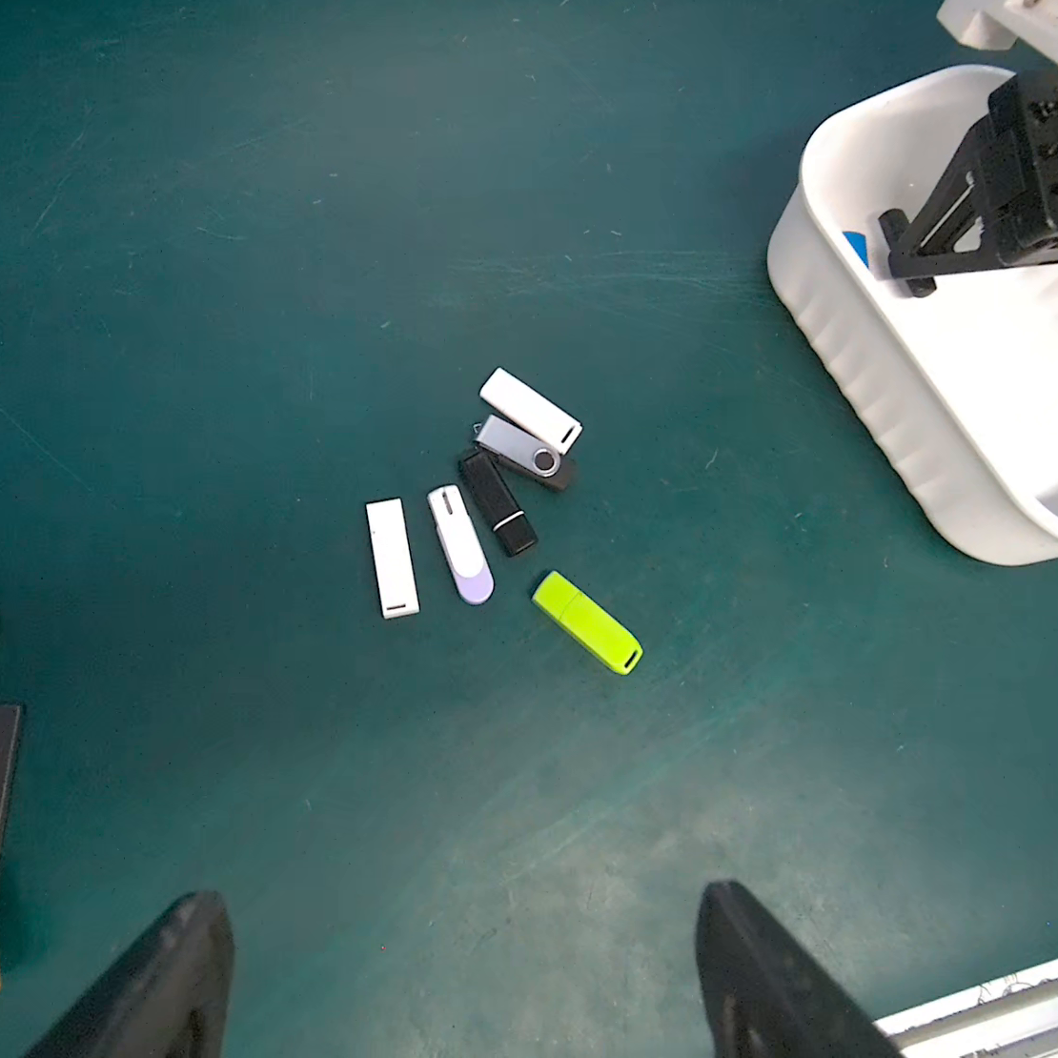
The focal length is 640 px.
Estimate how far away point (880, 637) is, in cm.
31.9
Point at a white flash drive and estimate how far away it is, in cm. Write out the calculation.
Position in the image: (461, 547)
Opposite edges: (439, 488), (482, 602)
Size in the image = √((482 − 439)² + (602 − 488)²) = 122 px
Real size ≈ 5.8 cm
Distance from the camera = focal length × real size / size in the image = 640 × 5.8 / 122 = 30.4 cm
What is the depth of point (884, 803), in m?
0.299
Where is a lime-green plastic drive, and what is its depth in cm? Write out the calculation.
Position in the image: (569, 607)
Opposite edges: (541, 582), (635, 664)
Size in the image = √((635 − 541)² + (664 − 582)²) = 125 px
Real size ≈ 5.8 cm
Distance from the camera = focal length × real size / size in the image = 640 × 5.8 / 125 = 29.7 cm
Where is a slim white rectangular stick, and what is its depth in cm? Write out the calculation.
Position in the image: (392, 555)
Opposite edges: (382, 500), (401, 616)
Size in the image = √((401 − 382)² + (616 − 500)²) = 118 px
Real size ≈ 5.5 cm
Distance from the camera = focal length × real size / size in the image = 640 × 5.5 / 118 = 29.8 cm
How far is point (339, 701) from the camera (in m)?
0.301
